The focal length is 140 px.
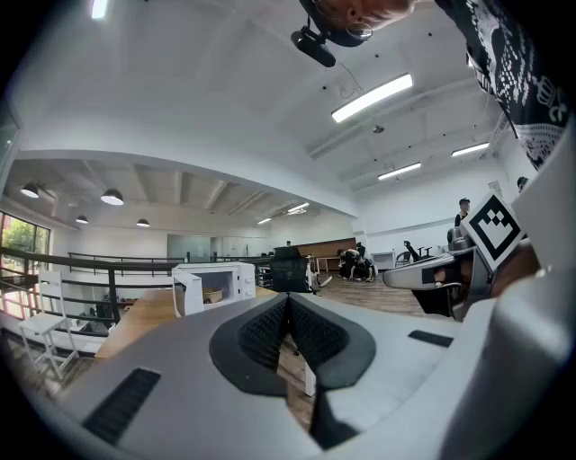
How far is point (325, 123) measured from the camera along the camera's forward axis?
100.82 inches

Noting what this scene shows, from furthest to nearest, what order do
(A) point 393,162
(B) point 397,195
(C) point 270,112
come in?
(B) point 397,195, (A) point 393,162, (C) point 270,112

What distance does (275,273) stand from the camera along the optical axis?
175.9cm

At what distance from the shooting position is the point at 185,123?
53.20 inches

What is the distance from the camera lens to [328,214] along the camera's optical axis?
5451mm

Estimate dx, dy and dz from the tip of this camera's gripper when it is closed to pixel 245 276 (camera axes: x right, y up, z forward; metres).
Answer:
(-0.253, -0.233, 0.632)

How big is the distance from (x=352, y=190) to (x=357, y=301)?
3.95 meters

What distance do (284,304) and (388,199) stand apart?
5.42 metres

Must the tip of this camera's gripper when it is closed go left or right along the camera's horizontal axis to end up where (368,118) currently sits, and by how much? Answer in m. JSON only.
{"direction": "right", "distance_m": 1.614}

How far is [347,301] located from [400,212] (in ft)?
11.75

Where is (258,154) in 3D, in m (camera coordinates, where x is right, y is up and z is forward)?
(-0.503, 1.259, 2.177)

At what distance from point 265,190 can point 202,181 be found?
3.35 metres

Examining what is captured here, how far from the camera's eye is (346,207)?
13.541ft

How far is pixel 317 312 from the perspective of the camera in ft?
0.25

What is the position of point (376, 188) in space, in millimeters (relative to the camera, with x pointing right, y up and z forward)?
(3251, 1422, 4351)

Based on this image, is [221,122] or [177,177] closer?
[221,122]

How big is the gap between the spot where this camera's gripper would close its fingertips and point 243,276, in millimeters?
713

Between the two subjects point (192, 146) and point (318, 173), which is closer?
point (192, 146)

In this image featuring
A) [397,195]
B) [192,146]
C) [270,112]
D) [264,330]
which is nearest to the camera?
[264,330]

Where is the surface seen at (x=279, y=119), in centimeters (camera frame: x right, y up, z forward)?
(-17.3, 229.4, 242.8)

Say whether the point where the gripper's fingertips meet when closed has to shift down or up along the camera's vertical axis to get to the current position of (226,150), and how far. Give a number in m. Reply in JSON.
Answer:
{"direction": "up", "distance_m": 1.195}

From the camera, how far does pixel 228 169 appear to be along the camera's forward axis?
1.75 meters

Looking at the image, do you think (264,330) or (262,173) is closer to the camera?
(264,330)

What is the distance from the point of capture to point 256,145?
7.174 ft

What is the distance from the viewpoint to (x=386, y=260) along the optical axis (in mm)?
4086

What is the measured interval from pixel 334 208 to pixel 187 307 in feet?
12.39

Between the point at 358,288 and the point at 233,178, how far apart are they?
3.63 metres
